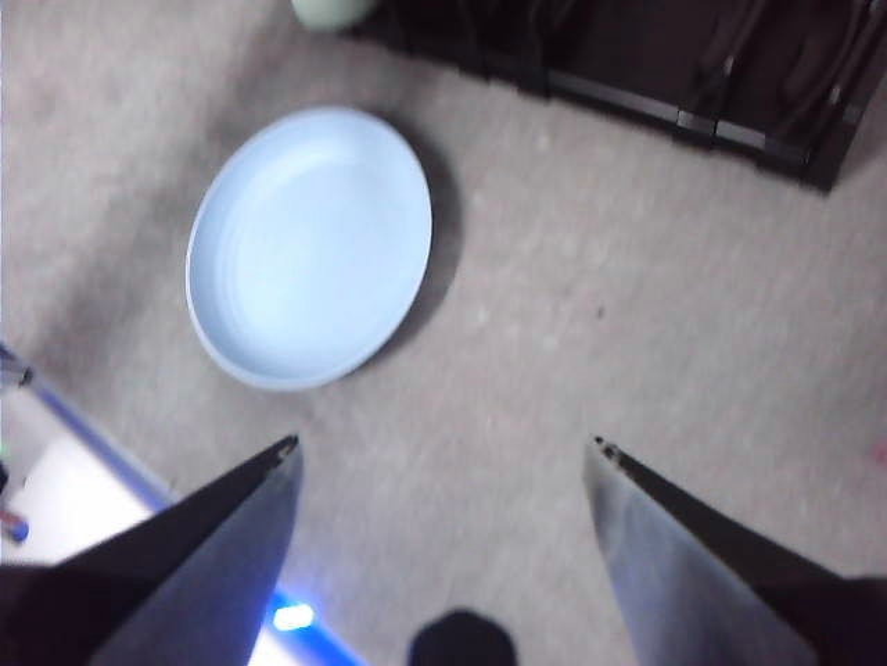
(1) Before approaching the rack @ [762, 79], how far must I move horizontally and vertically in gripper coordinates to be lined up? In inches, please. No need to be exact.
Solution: 7 inches to the right and 3 inches up.
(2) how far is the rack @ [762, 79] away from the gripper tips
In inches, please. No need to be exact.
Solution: 14 inches.
